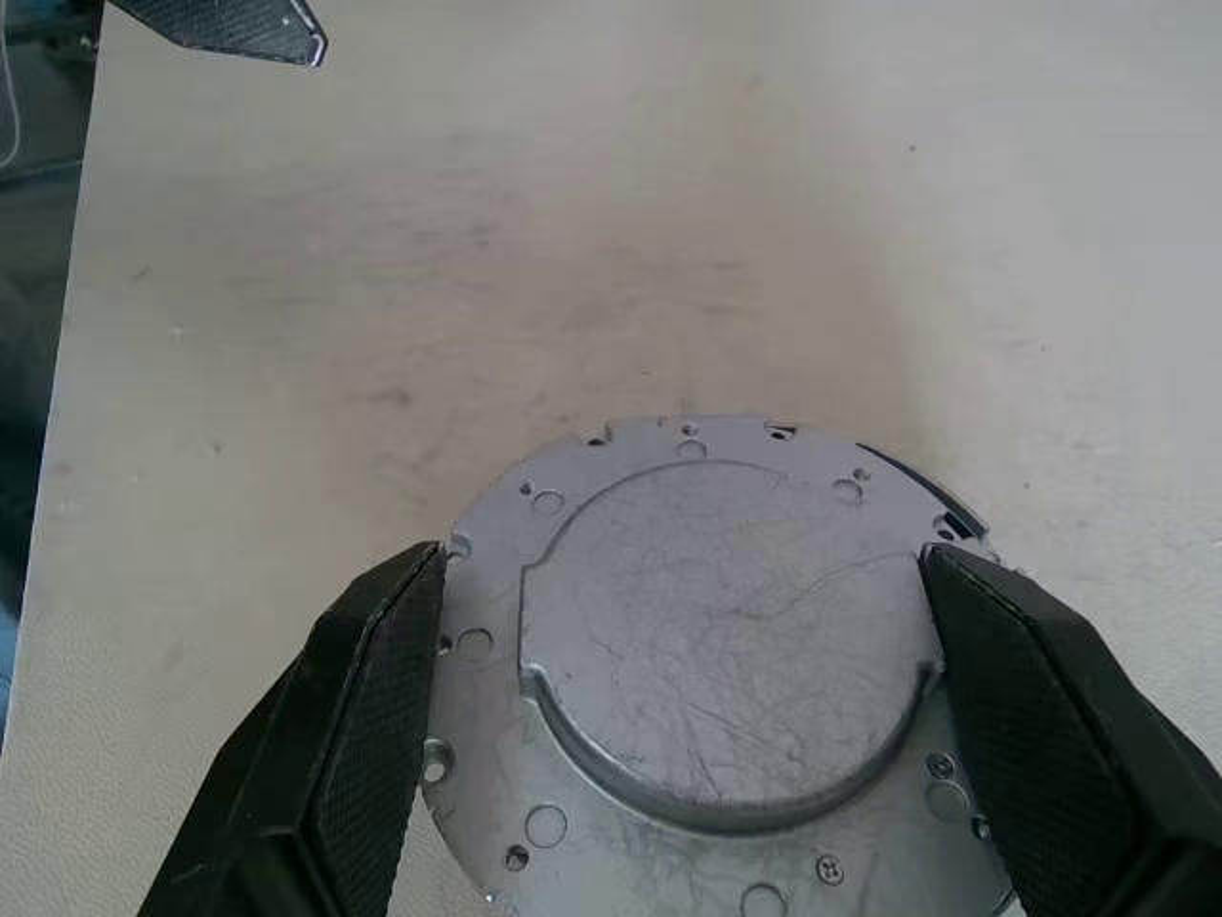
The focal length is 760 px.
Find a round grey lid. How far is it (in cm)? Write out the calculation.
Pixel: (690, 717)
Edges: (438, 666), (940, 666)
Span in pixels = 940 − 438 = 502 px
Real span ≈ 6.3 cm
Distance from the camera = focal length × real span / span in pixels = 760 × 6.3 / 502 = 9.5 cm
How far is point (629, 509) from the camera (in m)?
0.107
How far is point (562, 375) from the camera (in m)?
0.197
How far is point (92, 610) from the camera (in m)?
0.154
